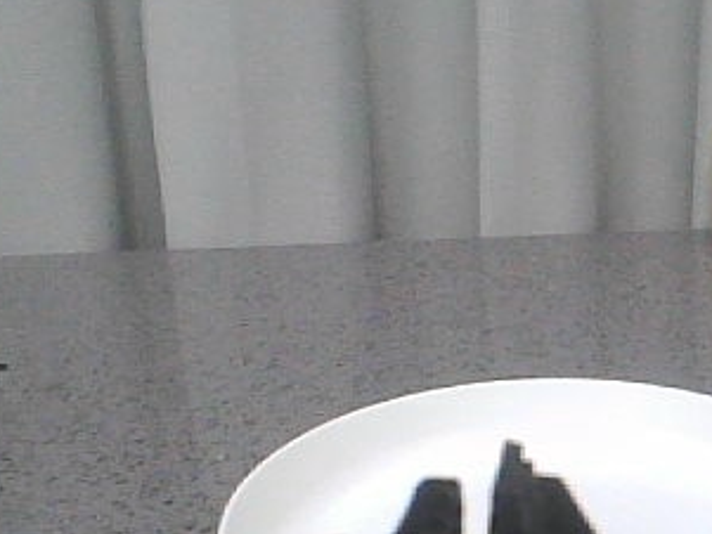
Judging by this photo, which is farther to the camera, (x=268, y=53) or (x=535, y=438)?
(x=268, y=53)

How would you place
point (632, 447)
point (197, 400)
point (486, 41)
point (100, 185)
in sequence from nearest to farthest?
point (632, 447)
point (197, 400)
point (486, 41)
point (100, 185)

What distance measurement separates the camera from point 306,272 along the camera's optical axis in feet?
2.227

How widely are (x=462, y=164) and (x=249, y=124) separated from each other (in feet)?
0.436

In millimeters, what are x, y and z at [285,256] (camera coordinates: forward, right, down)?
(720, -43, -6)

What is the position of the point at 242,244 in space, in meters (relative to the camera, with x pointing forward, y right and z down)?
(0.747, -0.071, -0.014)

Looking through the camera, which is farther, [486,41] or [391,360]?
[486,41]

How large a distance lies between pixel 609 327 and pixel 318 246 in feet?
0.819

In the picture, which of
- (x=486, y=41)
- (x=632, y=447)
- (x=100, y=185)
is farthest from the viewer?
(x=100, y=185)

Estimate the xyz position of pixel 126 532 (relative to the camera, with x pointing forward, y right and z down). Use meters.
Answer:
(0.380, -0.072, 0.085)

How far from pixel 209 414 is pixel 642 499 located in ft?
0.612

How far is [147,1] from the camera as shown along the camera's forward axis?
0.707 metres

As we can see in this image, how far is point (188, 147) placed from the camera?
0.731 metres

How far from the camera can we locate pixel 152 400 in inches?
19.48

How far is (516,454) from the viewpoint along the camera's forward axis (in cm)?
12.4

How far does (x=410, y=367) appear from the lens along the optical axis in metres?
0.509

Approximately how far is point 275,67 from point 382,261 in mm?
134

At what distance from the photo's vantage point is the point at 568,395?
418 millimetres

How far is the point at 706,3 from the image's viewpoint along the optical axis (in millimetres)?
679

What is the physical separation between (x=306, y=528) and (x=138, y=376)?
187mm

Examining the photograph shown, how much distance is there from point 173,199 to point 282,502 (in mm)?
406

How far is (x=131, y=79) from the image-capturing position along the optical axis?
74.0 cm

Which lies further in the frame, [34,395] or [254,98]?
[254,98]
